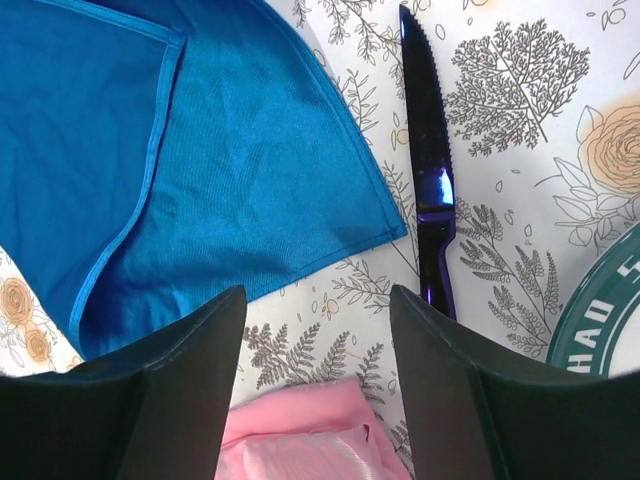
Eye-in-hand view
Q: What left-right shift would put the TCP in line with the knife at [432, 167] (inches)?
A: Something like 2.2 in right.
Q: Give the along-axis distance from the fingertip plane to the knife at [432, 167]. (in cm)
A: About 7.3 cm, forward only.
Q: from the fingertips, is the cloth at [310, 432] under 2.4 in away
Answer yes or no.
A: No
